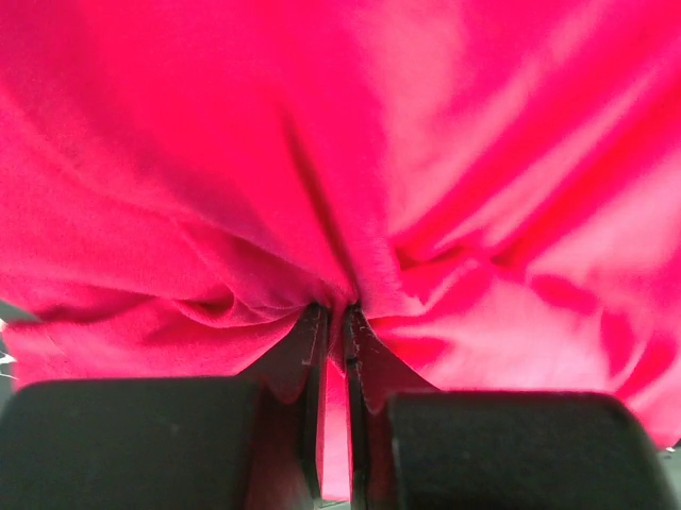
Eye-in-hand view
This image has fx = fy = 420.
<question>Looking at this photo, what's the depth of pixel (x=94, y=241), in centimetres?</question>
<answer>about 12.7 cm</answer>
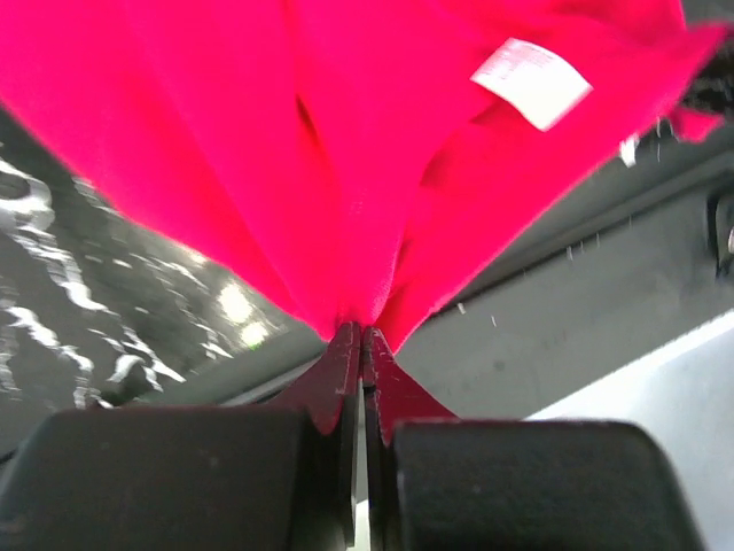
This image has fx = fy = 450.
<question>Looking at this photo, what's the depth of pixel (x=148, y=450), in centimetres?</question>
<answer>about 3.1 cm</answer>
